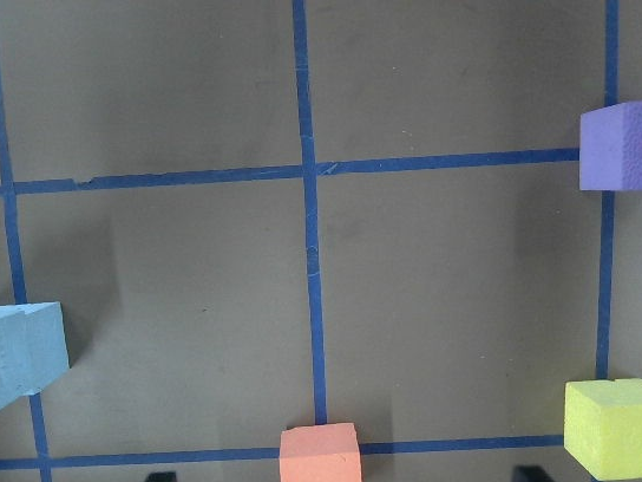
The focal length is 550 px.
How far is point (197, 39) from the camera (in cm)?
42.0
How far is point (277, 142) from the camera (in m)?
0.431
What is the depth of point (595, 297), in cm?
44.6
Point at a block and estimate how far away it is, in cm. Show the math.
Location: (320, 461)
Edges: (281, 479), (360, 473)
Apparent size = √((360 - 281)² + (479 - 473)²) = 79 px
True size ≈ 5.9 cm
Depth = focal length × true size / apparent size = 550 × 5.9 / 79 = 41.1 cm
